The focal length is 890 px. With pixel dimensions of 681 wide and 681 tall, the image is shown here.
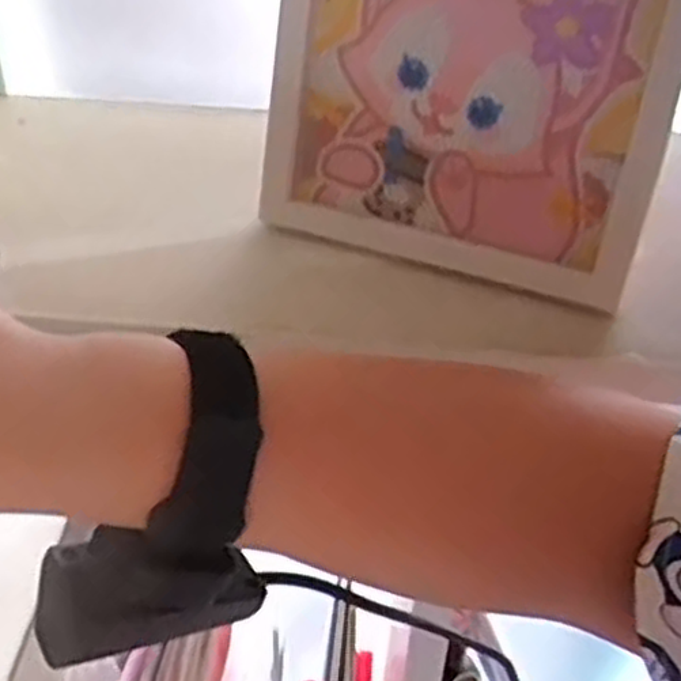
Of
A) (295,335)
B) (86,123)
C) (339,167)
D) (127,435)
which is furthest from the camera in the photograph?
(86,123)

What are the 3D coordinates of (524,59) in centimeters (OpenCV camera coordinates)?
(8.0, -12.2, 38.4)

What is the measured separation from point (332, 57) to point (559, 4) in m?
0.10

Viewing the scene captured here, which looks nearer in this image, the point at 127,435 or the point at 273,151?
the point at 127,435

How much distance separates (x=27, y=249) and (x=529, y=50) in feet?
0.86

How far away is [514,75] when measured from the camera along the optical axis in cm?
38.7

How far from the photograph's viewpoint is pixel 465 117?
40.2 cm

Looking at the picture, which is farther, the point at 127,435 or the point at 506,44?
the point at 506,44

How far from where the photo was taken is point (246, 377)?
10.65 inches

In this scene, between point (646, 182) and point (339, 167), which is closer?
point (646, 182)

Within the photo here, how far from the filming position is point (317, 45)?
0.41 m

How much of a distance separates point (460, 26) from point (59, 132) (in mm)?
254

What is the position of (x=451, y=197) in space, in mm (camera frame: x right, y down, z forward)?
(52, -67, 419)

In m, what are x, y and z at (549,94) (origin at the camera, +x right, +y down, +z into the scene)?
(0.091, -0.107, 0.385)

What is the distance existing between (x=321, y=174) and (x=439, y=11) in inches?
3.76

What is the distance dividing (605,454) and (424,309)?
12.1 centimetres

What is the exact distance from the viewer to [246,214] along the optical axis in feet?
1.46

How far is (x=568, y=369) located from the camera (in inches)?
14.73

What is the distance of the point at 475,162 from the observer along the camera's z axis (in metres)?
0.41

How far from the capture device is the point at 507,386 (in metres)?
0.31

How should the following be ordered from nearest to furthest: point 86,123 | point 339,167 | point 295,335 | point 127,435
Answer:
point 127,435 < point 295,335 < point 339,167 < point 86,123

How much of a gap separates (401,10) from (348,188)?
8.7 cm

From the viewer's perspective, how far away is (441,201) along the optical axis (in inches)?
16.58
